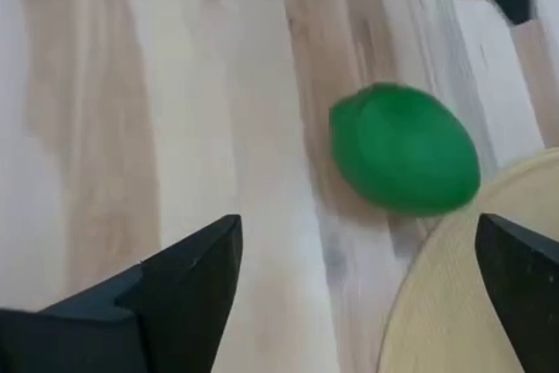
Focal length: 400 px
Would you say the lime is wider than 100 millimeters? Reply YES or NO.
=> NO
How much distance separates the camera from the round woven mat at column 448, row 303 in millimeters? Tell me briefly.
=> The camera is 239 millimeters from the round woven mat.
